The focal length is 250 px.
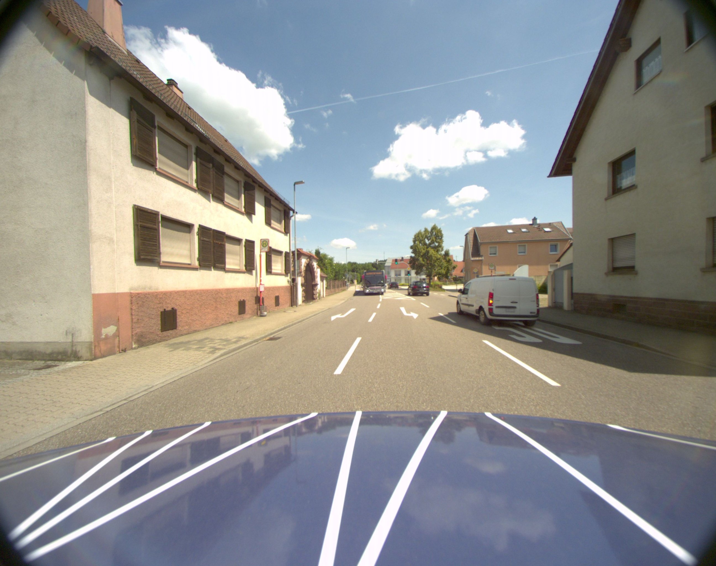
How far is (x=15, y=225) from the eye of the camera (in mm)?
5362

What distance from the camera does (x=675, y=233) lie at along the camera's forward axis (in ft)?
24.0

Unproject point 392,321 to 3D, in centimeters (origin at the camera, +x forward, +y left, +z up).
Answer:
(1043, -137, -149)

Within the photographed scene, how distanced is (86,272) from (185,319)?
2873 millimetres

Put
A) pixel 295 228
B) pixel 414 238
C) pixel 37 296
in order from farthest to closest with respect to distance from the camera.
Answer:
pixel 414 238, pixel 295 228, pixel 37 296

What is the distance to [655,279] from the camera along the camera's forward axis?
7.93 m

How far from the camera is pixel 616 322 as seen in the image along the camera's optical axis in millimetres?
9188

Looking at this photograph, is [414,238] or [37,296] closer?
[37,296]

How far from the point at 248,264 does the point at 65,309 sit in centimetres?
640

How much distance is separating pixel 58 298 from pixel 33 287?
2.05ft

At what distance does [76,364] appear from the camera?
5.33 m

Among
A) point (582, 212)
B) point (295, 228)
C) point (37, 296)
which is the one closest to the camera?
point (37, 296)

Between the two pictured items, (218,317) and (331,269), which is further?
(331,269)

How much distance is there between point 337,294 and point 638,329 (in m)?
27.0

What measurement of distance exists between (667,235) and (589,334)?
12.3 ft

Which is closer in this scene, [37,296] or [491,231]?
[37,296]

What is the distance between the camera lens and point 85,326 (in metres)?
5.32

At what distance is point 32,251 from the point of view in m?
5.38

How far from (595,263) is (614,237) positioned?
1.30 metres

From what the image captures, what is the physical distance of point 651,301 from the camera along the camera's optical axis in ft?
26.4

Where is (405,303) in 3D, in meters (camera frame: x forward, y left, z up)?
(18.91, -3.49, -1.29)

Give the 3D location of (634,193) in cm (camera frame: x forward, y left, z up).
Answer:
(857, -938, 314)

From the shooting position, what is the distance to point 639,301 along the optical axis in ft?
27.8
